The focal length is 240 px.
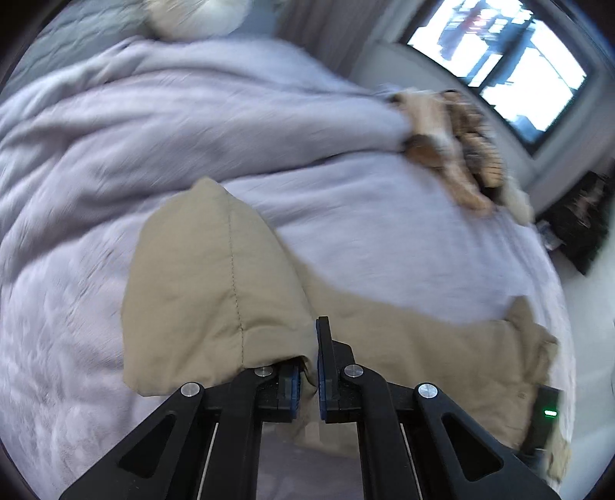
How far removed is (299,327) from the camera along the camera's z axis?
0.322 ft

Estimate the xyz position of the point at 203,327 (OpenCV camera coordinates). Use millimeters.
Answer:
(-48, 30, 99)

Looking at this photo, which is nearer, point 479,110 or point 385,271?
point 385,271

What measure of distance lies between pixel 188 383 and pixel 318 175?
0.907 feet

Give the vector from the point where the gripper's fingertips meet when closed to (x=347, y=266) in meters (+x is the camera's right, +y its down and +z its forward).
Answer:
(0.040, -0.030, 0.108)

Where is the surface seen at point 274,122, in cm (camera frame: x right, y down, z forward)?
(-3.9, -15.9, 23.7)

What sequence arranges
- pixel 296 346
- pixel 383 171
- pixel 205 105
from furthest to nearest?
pixel 383 171
pixel 205 105
pixel 296 346

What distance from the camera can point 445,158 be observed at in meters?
0.493

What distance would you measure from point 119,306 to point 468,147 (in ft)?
2.733

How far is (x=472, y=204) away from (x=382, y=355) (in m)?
0.519

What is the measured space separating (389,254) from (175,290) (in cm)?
23.7

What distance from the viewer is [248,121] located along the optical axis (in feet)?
0.718

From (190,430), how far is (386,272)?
0.796ft

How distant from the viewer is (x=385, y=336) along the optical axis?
18.6 centimetres

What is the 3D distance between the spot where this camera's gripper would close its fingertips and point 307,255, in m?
0.105

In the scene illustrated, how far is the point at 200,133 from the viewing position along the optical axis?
192mm

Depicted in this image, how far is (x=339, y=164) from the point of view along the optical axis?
32.5 centimetres

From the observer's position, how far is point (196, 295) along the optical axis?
104 mm

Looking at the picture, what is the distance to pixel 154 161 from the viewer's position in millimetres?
173

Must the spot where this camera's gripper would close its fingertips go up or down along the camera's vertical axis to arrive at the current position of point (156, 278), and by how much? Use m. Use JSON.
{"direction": "up", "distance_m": 0.026}

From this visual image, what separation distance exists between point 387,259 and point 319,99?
252mm

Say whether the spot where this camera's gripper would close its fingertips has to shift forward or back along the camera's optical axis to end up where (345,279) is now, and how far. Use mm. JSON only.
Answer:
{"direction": "forward", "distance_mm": 99}

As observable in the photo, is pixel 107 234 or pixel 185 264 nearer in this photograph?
pixel 185 264

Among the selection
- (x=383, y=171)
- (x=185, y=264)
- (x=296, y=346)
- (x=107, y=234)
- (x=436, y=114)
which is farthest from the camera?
(x=436, y=114)

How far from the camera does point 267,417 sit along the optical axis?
0.211 feet

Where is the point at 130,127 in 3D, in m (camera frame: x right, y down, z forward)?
(-0.167, -0.126, 0.149)
